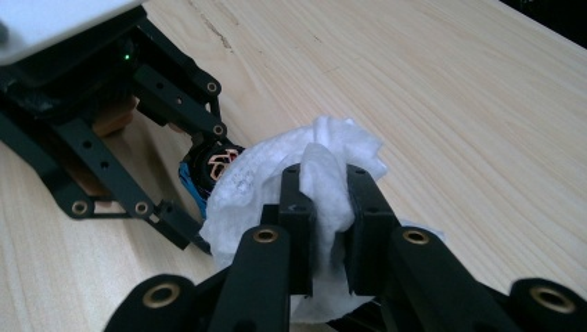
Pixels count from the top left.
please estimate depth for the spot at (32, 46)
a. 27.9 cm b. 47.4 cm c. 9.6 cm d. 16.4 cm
c.
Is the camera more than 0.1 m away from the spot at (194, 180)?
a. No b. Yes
b.
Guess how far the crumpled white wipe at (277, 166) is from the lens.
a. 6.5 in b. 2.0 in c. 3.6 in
c.
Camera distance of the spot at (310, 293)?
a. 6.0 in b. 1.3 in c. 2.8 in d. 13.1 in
c.
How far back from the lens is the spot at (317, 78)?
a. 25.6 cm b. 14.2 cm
a.
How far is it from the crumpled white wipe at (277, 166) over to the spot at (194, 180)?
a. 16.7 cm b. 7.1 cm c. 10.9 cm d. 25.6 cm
b.
